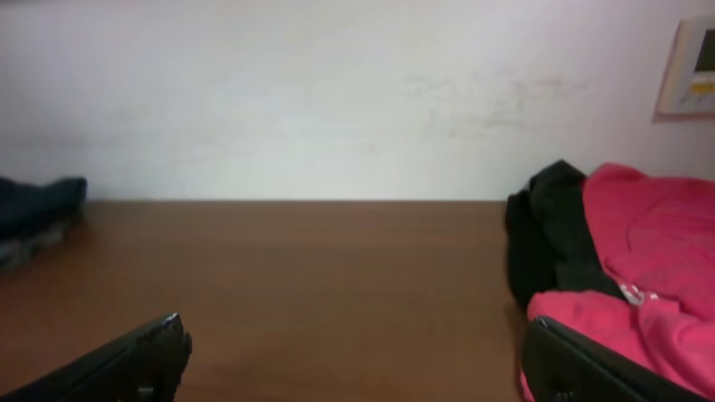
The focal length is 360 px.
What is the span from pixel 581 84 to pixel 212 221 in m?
0.61

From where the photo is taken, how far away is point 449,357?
32.1 cm

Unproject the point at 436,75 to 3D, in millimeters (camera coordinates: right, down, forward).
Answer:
(123, -188, 544)

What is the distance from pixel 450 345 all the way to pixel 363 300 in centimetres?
10.6

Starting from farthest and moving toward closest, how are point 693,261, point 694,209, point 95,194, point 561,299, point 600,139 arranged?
point 95,194 > point 600,139 > point 694,209 > point 693,261 > point 561,299

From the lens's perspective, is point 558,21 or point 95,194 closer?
point 558,21

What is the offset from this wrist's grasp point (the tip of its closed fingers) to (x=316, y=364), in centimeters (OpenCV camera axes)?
(-3.4, 11.4, 23.2)

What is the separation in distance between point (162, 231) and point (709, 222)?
74.9cm

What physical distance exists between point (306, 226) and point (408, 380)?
319 millimetres

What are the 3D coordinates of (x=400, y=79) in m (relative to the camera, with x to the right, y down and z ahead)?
(0.071, -0.184, 0.555)

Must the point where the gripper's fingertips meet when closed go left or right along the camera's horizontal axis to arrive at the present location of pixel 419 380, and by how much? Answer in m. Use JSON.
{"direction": "right", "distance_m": 0.055}

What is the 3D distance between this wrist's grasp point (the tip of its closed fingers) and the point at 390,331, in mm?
280

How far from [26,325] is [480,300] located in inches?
20.00

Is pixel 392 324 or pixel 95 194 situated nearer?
pixel 392 324

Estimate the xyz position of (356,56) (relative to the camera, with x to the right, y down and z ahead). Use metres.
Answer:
(0.004, -0.219, 0.550)

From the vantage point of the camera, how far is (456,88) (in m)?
0.55

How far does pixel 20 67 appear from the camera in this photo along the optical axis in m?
0.65

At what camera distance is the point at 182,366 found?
9.4 cm

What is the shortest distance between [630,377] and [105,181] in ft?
2.84

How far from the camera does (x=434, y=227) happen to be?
542 millimetres

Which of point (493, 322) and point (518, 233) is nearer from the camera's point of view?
point (493, 322)

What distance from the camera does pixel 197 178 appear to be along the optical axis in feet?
2.26

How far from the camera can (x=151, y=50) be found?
1.959ft

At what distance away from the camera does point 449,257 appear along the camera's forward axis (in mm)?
464

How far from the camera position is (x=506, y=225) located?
0.53 meters

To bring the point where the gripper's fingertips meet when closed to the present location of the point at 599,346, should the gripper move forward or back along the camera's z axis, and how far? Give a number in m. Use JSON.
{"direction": "back", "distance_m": 0.022}

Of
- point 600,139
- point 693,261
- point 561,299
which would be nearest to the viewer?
point 561,299
